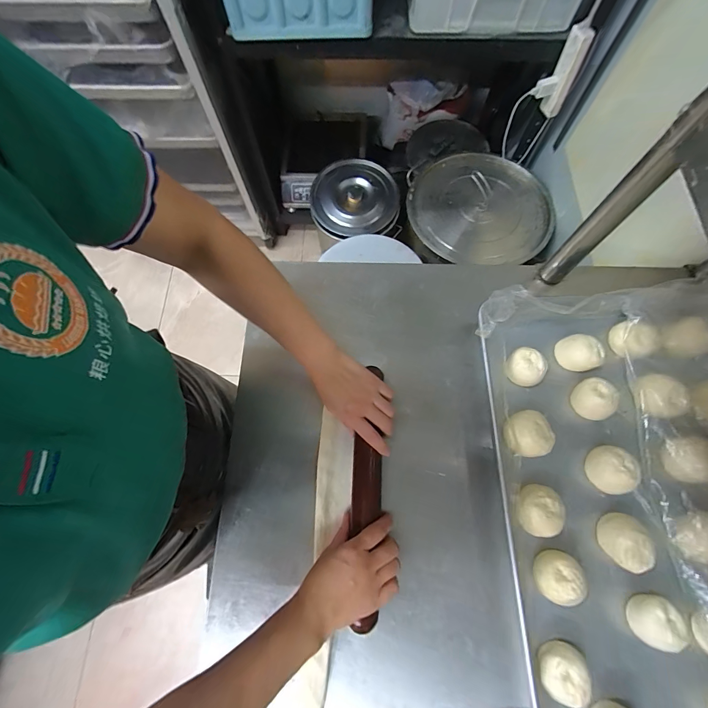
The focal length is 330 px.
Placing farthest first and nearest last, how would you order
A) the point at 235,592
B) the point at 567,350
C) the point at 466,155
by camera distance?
the point at 466,155 > the point at 567,350 > the point at 235,592

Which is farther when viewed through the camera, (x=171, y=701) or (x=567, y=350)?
(x=567, y=350)

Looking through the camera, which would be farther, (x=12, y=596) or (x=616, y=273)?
(x=616, y=273)

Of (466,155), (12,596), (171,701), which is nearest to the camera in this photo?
(12,596)

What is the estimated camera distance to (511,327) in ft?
1.79

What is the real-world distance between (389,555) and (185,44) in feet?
3.85

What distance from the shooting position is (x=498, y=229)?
105.9 centimetres

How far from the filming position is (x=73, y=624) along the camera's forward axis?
0.29 m

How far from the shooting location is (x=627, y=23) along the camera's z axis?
721 millimetres

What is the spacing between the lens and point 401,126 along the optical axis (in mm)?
1451

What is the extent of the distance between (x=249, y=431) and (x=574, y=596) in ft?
2.15

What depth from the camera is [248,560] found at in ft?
1.48

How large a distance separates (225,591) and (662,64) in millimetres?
1334

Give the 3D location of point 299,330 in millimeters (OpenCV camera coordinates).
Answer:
(-68, -30, 415)

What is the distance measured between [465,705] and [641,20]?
1257 millimetres

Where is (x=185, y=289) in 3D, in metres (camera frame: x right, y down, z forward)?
(-0.756, -0.288, 1.501)

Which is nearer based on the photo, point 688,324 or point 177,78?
point 688,324

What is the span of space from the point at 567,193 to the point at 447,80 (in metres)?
0.65

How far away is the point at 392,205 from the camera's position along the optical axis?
118.8 centimetres

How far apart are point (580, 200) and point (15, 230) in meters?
1.33

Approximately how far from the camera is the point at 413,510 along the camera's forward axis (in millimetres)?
471

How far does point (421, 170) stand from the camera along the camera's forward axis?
3.906 feet

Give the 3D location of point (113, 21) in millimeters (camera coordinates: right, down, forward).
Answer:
(-575, -796, 801)
